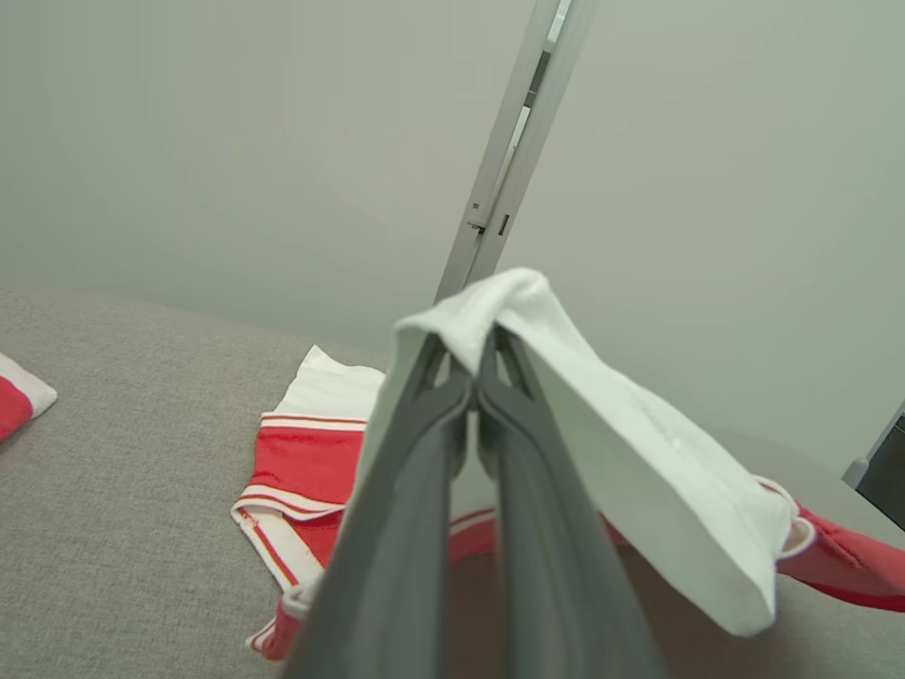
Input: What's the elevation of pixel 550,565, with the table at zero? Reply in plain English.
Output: Measured up from the table, pixel 550,565 is at 207 mm.
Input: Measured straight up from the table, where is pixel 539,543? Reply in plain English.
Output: Measured up from the table, pixel 539,543 is at 207 mm.
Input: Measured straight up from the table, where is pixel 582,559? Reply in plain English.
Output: Measured up from the table, pixel 582,559 is at 208 mm.
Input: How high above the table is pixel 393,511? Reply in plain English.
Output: Relative to the table, the height of pixel 393,511 is 204 mm.
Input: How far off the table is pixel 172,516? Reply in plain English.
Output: Pixel 172,516 is 0 mm above the table.
